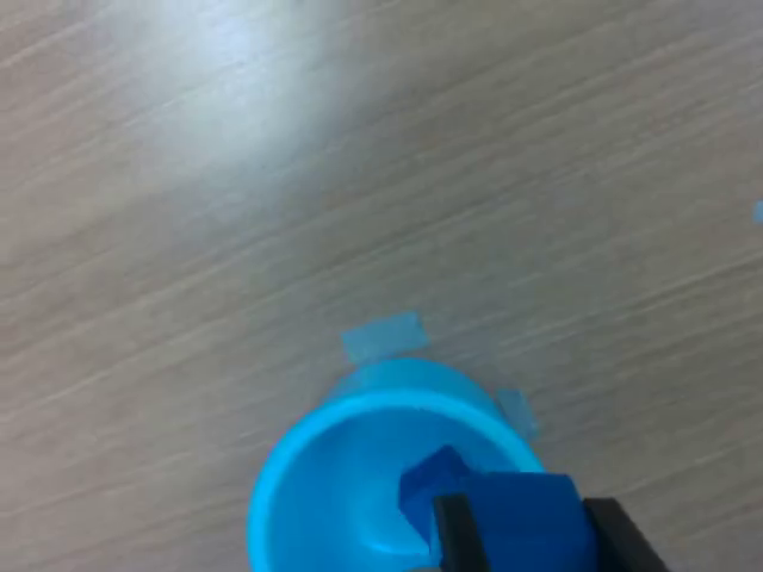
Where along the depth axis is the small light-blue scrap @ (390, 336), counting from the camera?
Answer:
Around 296 millimetres.
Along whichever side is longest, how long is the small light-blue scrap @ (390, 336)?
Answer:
About 33 millimetres.
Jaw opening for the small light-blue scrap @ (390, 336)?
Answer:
roughly 16 millimetres
